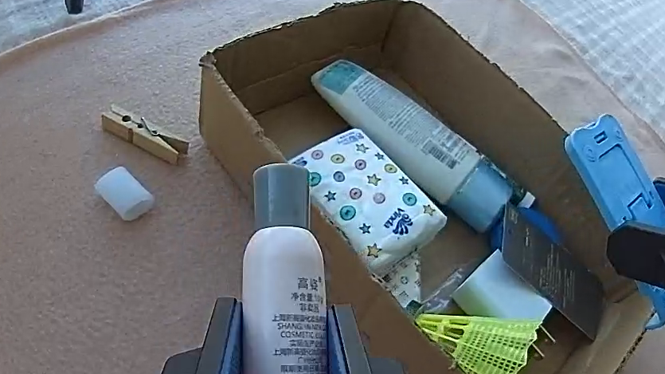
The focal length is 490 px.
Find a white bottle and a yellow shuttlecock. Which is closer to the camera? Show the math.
White bottle: pixel (285, 304), depth: about 11.0 cm
Yellow shuttlecock: pixel (488, 344), depth: about 19.0 cm
Comparison: 11.0 < 19.0
Closer to the camera: white bottle
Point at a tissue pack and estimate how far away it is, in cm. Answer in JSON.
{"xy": [373, 204], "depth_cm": 24.1}
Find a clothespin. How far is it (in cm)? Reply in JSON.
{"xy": [145, 136], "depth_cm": 28.1}
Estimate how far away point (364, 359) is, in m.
0.095
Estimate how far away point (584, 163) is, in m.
0.144
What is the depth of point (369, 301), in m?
0.205
